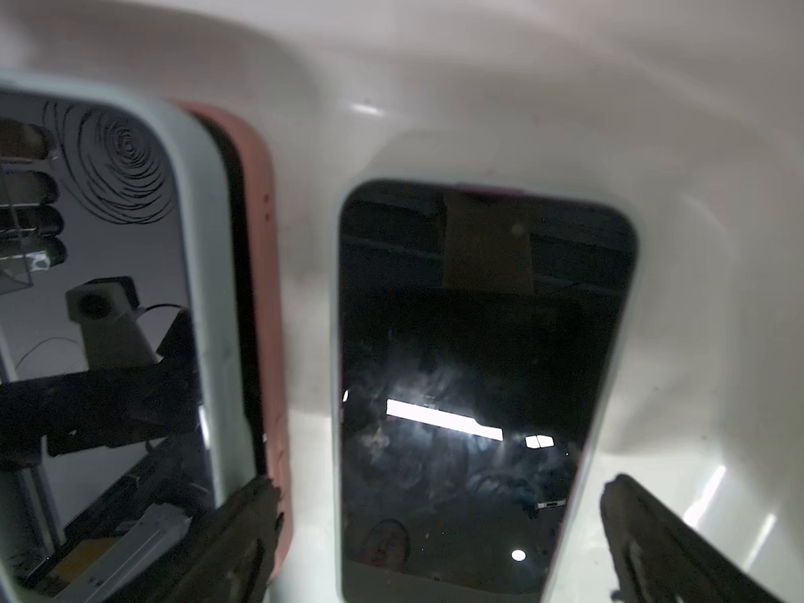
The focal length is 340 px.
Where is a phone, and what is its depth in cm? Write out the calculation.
Pixel: (481, 366)
Edge pixels: (340, 391), (601, 391)
Apparent size = 601 − 340 = 261 px
Physical size ≈ 7.7 cm
Depth = focal length × physical size ÷ apparent size = 340 × 7.7 ÷ 261 = 10.0 cm
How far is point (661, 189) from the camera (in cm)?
8.0
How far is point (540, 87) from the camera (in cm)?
7.5
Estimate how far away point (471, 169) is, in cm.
8.3
